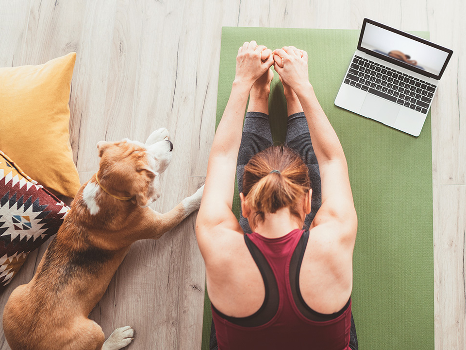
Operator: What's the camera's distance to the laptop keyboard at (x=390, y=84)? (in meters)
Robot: 1.27 meters.
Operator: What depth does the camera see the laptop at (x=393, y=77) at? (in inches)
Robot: 50 inches.
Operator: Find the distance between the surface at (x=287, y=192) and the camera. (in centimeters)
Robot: 84 centimeters.
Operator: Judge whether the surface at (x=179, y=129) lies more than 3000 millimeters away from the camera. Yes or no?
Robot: No.
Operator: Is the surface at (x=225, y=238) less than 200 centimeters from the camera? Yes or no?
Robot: Yes.
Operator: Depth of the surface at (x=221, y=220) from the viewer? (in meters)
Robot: 0.91 meters.
